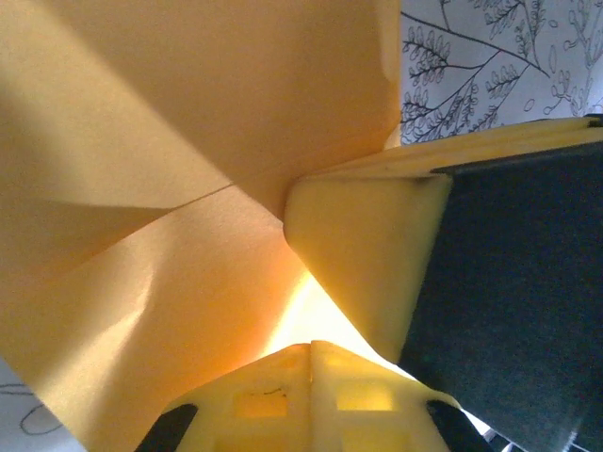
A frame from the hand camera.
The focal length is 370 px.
**Question:** Which is more close to camera, the spot at (444,49) or the spot at (478,388)? Return JSON.
**Answer:** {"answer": "spot at (478,388)"}

**Question:** Estimate depth: the spot at (230,223). Answer in centimeters. Round it. Return JSON.
**Answer:** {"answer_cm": 8}

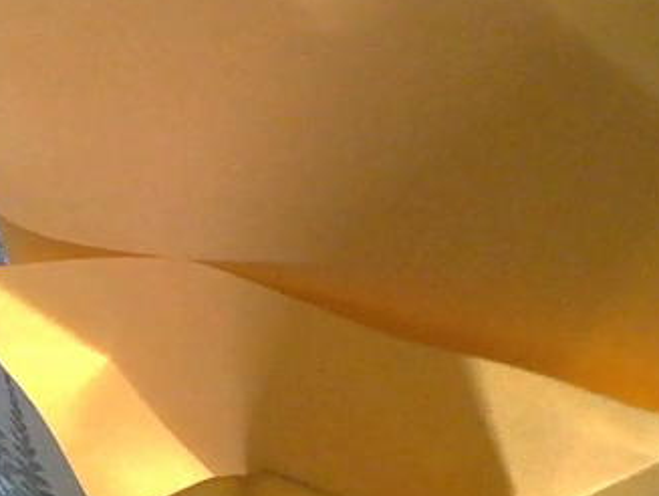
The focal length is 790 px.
**Question:** Which is more close to camera, the spot at (265,390) or the spot at (615,1)? Return JSON.
**Answer:** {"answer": "spot at (615,1)"}

**Question:** Estimate depth: the spot at (132,251). Answer in centimeters. Round it. Return JSON.
**Answer:** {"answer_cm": 9}

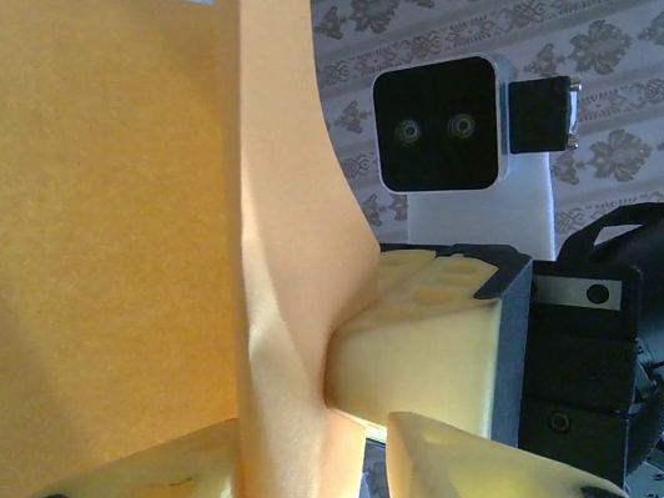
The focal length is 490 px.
**Question:** Which is more close to camera, the spot at (423,363) or the spot at (456,29)? Return JSON.
**Answer:** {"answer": "spot at (423,363)"}

**Question:** Estimate depth: the spot at (578,466). Answer in centimeters. Round it. Return JSON.
**Answer:** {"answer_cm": 14}

